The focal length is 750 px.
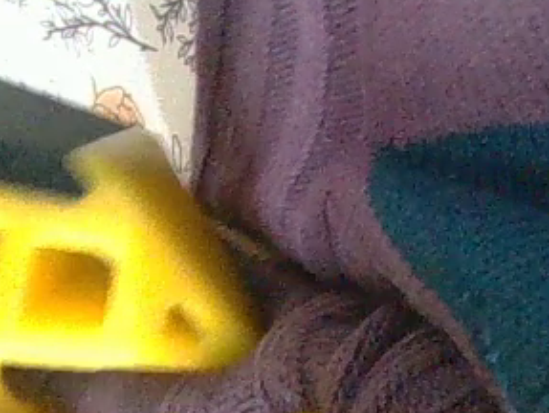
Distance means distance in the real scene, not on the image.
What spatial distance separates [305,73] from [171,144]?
0.053 metres

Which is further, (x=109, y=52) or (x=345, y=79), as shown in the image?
(x=109, y=52)

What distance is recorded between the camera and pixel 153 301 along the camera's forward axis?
97 millimetres

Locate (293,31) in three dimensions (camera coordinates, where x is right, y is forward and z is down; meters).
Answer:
(0.003, 0.098, -0.023)

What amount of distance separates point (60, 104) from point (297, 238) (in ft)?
0.132

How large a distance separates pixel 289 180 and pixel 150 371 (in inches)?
1.27

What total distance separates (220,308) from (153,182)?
0.73 inches

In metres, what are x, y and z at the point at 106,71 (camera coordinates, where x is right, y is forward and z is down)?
(-0.033, 0.153, -0.027)

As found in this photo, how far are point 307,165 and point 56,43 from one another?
0.275ft

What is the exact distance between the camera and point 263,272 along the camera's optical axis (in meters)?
0.108

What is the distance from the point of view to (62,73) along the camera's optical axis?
16.6 centimetres

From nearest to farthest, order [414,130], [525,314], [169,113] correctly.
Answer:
[525,314]
[414,130]
[169,113]

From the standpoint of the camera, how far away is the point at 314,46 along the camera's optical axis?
0.314ft

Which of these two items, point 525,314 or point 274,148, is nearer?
point 525,314

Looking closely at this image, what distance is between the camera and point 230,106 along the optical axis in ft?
0.372

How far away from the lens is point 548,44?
7.4cm

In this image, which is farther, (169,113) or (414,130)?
(169,113)

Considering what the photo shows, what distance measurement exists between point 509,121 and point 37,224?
0.055 metres

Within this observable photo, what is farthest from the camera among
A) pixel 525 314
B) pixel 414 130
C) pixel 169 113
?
pixel 169 113

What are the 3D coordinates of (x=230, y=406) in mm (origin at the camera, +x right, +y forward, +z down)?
(-5, 95, 25)

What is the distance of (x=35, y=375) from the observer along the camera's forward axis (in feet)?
0.406

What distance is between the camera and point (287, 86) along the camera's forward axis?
0.102 m

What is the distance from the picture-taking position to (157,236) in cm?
9.5
